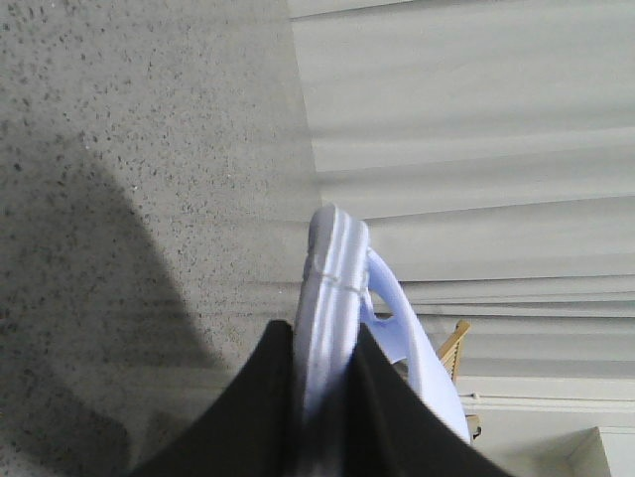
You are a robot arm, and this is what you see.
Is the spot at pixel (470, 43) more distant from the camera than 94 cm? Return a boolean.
false
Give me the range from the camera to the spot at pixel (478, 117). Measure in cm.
70.2 cm
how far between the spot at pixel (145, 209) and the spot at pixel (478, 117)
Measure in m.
0.579 m
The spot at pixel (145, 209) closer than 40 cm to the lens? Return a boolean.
true
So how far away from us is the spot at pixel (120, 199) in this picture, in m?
0.214 m
